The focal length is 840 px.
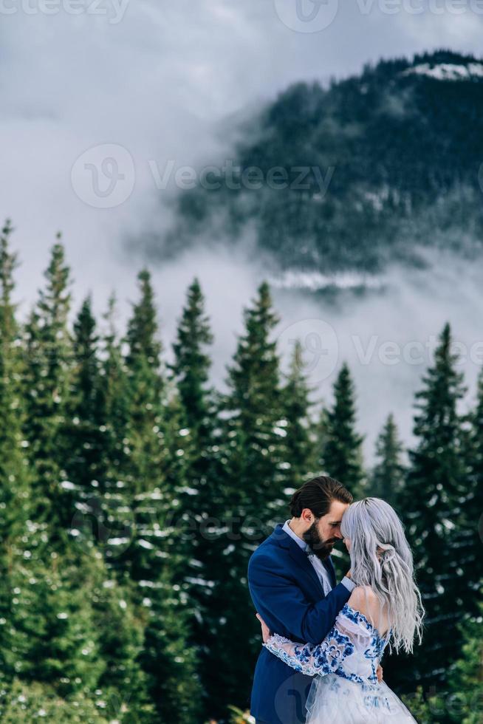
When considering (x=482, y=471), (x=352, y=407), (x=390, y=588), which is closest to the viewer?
(x=390, y=588)

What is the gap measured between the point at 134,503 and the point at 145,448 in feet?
10.5

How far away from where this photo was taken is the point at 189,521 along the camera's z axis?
145ft

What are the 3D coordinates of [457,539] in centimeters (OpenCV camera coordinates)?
(953, 783, 3722)

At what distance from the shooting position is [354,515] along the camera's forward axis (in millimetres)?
4770

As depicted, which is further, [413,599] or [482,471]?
[482,471]

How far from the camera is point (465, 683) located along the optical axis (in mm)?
24109

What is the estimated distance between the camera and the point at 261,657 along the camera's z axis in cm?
512

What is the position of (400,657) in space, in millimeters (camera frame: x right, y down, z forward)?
(6717, 12484, 35625)

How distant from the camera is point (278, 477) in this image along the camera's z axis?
43438mm

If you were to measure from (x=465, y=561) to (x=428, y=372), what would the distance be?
31.3 feet

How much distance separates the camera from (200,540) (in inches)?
1711

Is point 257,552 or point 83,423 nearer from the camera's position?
point 257,552

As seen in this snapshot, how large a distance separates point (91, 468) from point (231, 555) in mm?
12728

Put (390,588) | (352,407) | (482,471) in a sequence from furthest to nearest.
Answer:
1. (352,407)
2. (482,471)
3. (390,588)

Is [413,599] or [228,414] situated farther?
[228,414]

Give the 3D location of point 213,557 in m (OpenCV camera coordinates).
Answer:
(-1.45, 9.99, 43.16)

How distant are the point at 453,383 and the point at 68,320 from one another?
2835cm

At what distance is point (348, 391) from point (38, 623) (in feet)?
73.0

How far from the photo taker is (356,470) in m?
42.6

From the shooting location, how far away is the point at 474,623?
2717 cm

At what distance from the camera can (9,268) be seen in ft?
181

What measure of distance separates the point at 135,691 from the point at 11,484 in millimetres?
11925
